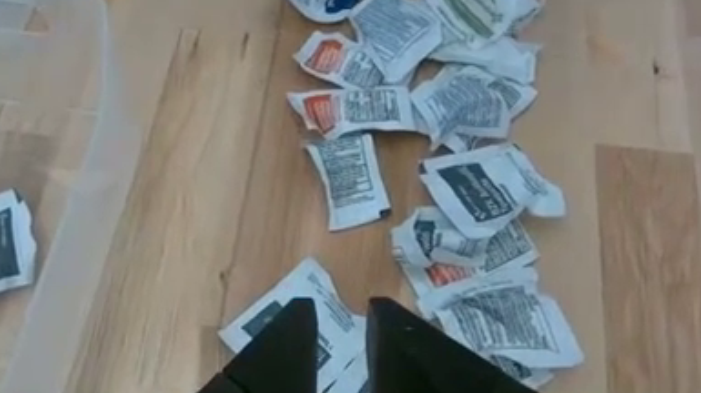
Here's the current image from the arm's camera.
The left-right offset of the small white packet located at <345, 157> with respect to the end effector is 15 millimeters right.
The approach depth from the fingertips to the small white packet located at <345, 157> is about 177 millimeters.
